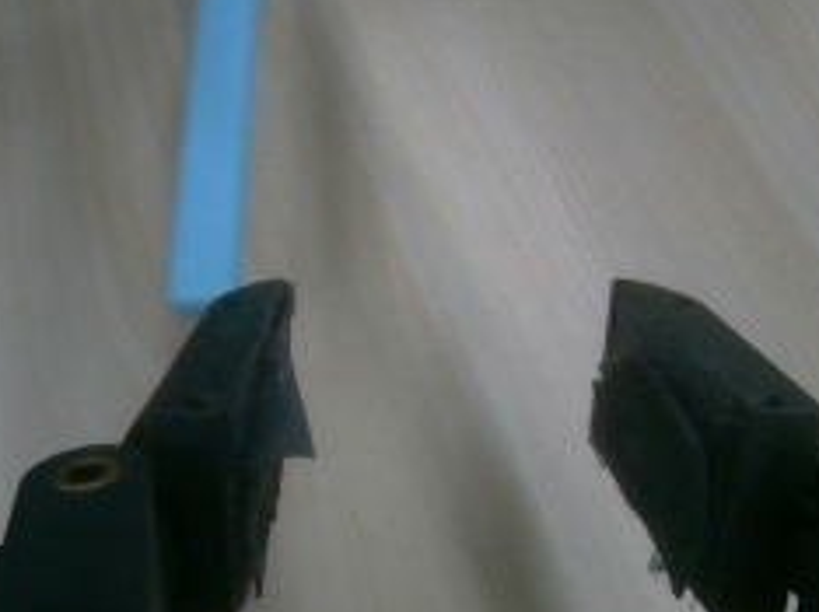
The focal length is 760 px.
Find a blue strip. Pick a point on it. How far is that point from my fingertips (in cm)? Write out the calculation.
Where the fingertips would meet: at (439, 344), depth: about 11.2 cm
Blue strip: at (229, 8), depth: about 13.9 cm
Ahead = object depth - fingertip depth = 13.9 - 11.2 = 2.7 cm
Right of the fingertips: about -3.6 cm
Down from the fingertips: about -6.0 cm
Straight-line distance = sqrt(ahead^2 + right^2 + down^2) = sqrt(2.7^2 + (-3.6)^2 + (-6.0)^2) = 7.5 cm
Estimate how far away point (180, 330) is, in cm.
15.8
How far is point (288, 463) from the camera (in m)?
0.147
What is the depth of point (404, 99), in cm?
17.4
